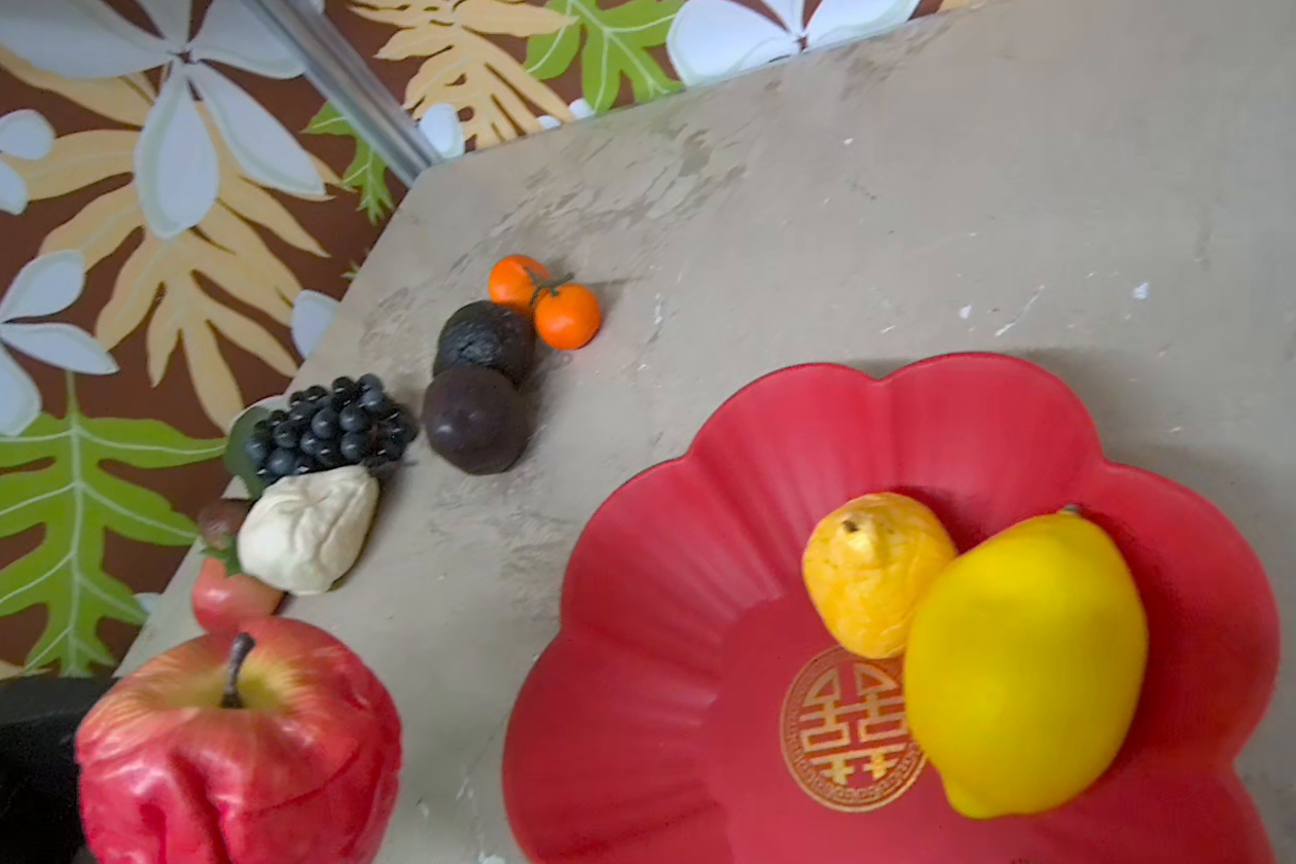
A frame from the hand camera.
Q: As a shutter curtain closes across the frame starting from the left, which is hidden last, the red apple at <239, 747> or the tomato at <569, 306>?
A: the tomato
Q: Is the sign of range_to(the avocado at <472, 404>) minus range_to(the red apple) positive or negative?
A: positive
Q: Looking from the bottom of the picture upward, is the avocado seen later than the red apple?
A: yes
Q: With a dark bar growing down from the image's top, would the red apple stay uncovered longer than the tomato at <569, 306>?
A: yes
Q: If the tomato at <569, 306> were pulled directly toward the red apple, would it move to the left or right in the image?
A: left
